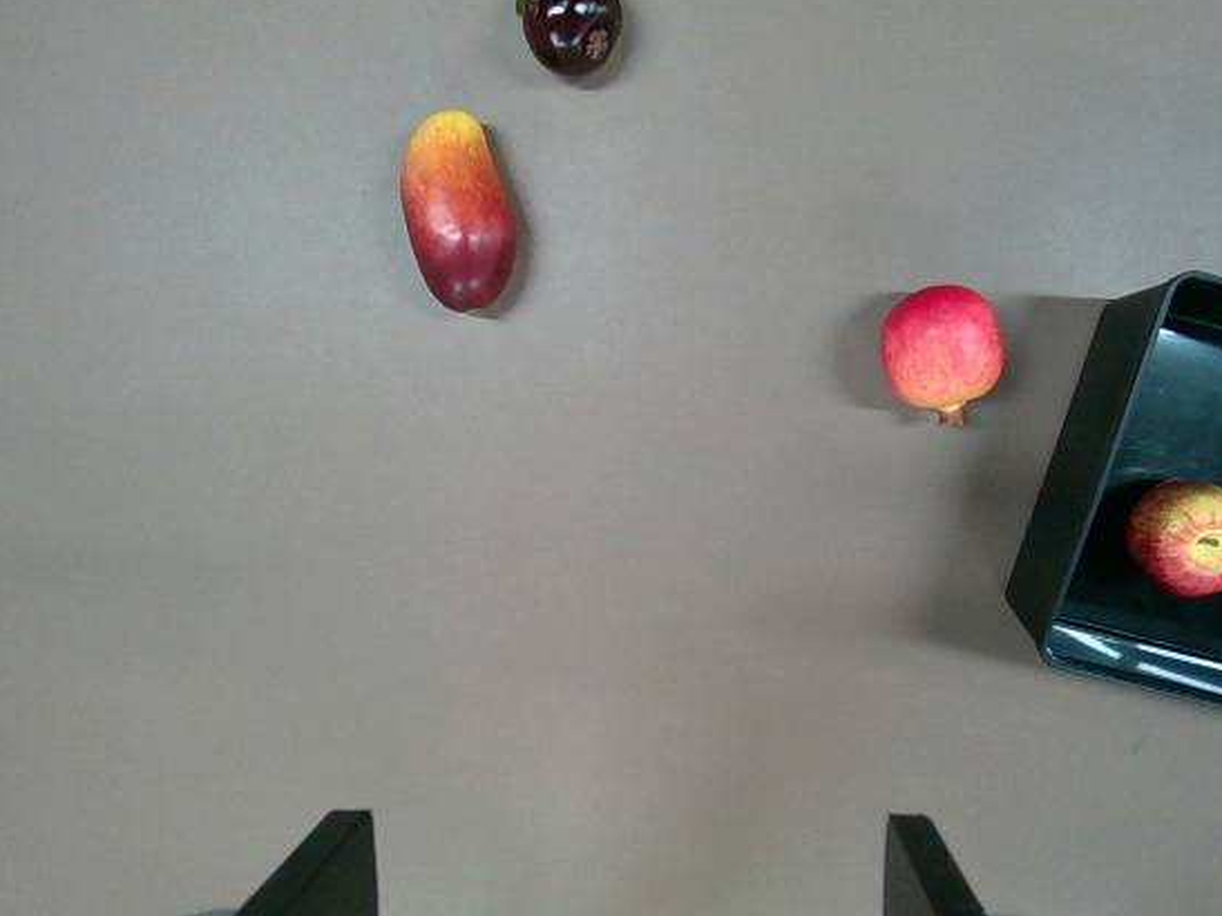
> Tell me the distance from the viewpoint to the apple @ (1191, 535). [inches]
Roughly 21.4 in
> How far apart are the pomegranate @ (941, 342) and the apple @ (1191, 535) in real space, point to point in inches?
Roughly 8.0 in
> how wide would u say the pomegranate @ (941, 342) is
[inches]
Roughly 3.1 in
